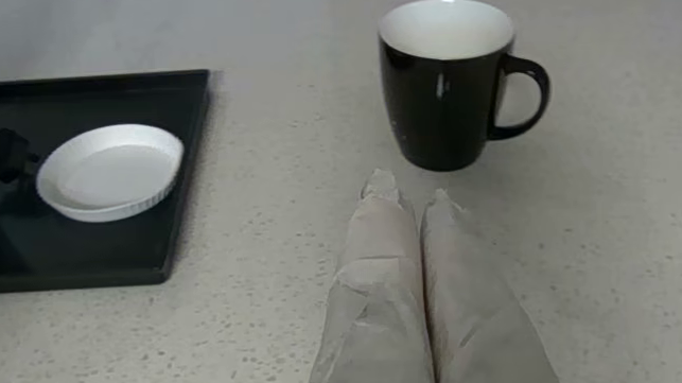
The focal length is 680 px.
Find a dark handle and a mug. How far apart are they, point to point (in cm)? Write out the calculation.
Dark handle: at (512, 65), depth ≈ 44.2 cm
Mug: at (447, 63), depth ≈ 41.5 cm
Difference in the image plane ≈ 4.7 cm
Depth difference = 44.2 - 41.5 = 2.7 cm
Straight-line distance = √(difference in the image plane² + depth difference²) = √(4.7² + 2.7²) = 5.4 cm
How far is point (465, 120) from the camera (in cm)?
45.0
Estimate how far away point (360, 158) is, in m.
0.486
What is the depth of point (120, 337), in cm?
38.7
